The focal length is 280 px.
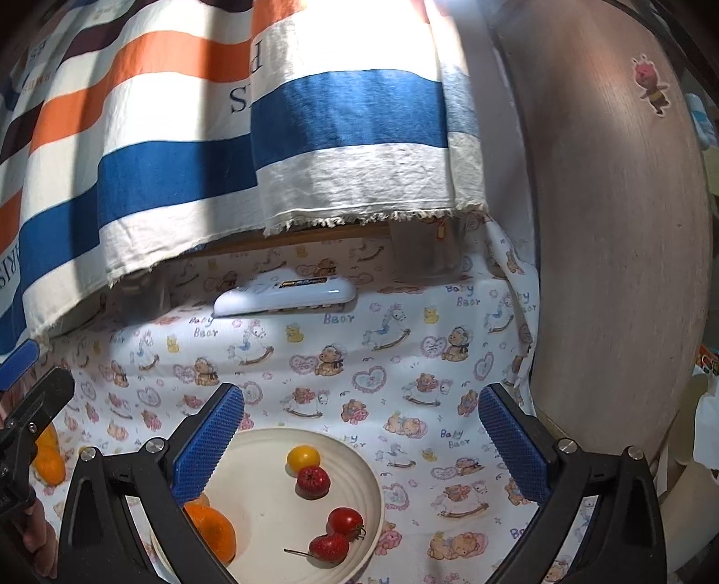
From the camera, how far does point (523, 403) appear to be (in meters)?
0.281

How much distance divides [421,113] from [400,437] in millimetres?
310

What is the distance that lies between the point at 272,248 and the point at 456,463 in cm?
35.3

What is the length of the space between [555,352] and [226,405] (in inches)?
11.87

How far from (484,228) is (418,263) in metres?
0.092

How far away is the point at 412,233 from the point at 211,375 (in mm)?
257

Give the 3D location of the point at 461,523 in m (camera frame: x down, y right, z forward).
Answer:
(0.180, 0.080, 0.154)

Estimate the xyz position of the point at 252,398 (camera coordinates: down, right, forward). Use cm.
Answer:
(11.2, -11.4, 27.0)

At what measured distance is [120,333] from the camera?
0.237 meters

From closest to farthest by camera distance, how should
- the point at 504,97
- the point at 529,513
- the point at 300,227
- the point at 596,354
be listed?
the point at 529,513, the point at 596,354, the point at 504,97, the point at 300,227

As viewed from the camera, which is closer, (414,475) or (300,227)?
(414,475)

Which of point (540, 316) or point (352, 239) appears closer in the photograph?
point (540, 316)

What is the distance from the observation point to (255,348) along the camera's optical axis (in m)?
0.248

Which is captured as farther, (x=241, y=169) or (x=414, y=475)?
(x=241, y=169)

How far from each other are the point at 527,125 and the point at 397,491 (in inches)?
15.57

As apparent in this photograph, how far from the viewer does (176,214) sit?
213 millimetres

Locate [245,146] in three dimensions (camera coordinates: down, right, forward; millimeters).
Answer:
(-160, -125, 261)

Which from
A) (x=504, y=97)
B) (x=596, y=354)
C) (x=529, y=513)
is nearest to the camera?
(x=529, y=513)

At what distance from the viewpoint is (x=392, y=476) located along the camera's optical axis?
0.698 ft

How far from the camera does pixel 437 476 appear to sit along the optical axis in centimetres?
22.5

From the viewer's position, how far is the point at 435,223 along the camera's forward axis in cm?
26.3

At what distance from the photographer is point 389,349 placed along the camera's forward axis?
272mm

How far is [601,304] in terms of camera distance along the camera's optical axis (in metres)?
0.181
